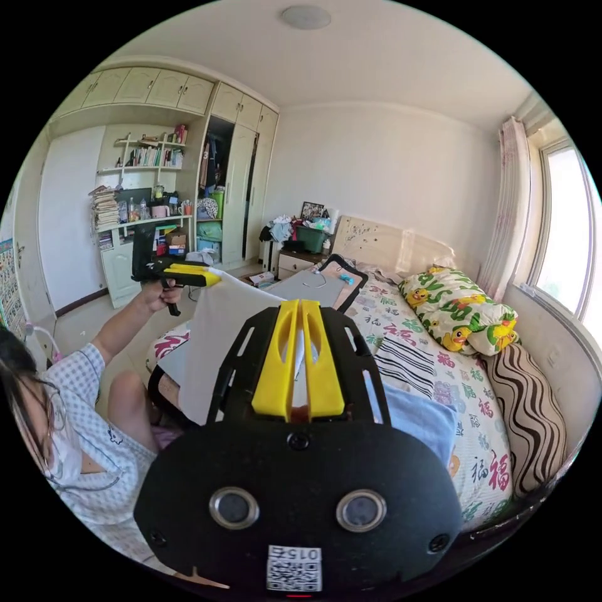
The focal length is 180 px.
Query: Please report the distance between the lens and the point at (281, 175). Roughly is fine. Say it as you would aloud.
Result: two hundred forty-eight centimetres
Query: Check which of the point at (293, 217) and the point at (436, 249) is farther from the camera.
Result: the point at (293, 217)
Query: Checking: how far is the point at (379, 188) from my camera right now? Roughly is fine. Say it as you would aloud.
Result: one hundred ninety-two centimetres
